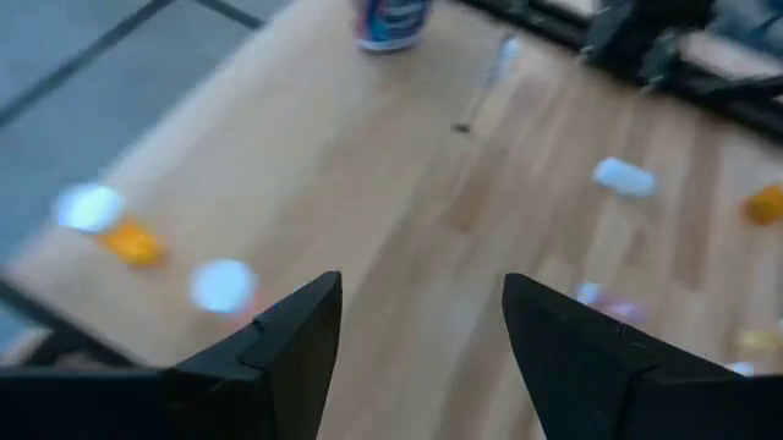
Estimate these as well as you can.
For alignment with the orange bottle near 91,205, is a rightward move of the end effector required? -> no
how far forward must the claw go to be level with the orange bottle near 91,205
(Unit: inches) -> approx. 3.7 in
